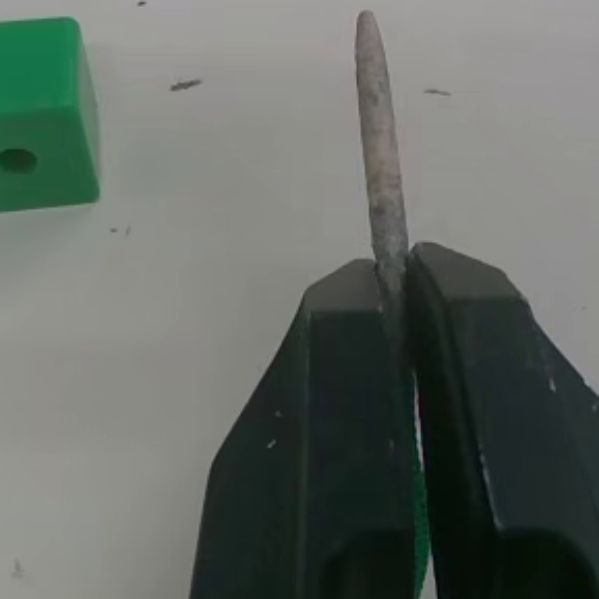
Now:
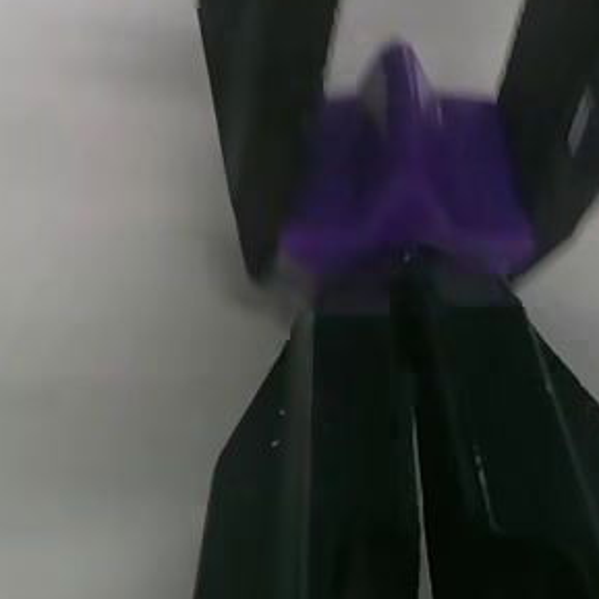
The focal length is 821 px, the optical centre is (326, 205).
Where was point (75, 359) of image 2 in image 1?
[322, 131]
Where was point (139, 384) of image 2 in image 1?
[362, 142]
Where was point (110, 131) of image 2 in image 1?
[315, 17]
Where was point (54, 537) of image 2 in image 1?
[330, 210]
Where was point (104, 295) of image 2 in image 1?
[332, 100]
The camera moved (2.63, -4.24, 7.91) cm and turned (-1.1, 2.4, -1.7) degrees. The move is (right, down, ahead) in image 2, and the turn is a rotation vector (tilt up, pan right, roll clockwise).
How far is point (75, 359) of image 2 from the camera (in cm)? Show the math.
Match in image 1: (322, 131)
Lens distortion: small
Corrected for the turn = (322, 131) rotated by (1.1, -2.4, 1.7) degrees = (290, 114)
Shift in y = 114 − 359 = -245 px
Pixels from centre = 114 − 205 = -91 px
Depth = (focal length × move down − pixels from centre × move ahead) ÷ shift = (821 × (-4.24) − (-91) × 7.91) ÷ (-245) = (-3481.04 − (-719.81)) ÷ (-245) = -2761.23 ÷ (-245) = 11.3 cm
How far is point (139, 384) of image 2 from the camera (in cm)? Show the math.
Match in image 1: (362, 142)
Lens distortion: small
Corrected for the turn = (362, 142) rotated by (1.1, -2.4, 1.7) degrees = (330, 127)
Shift in y = 127 − 384 = -257 px
Pixels from centre = 127 − 205 = -78 px
Depth = (focal length × move down − pixels from centre × move ahead) ÷ shift = (821 × (-4.24) − (-78) × 7.91) ÷ (-257) = (-3481.04 − (-616.98)) ÷ (-257) = -2864.06 ÷ (-257) = 11.1 cm
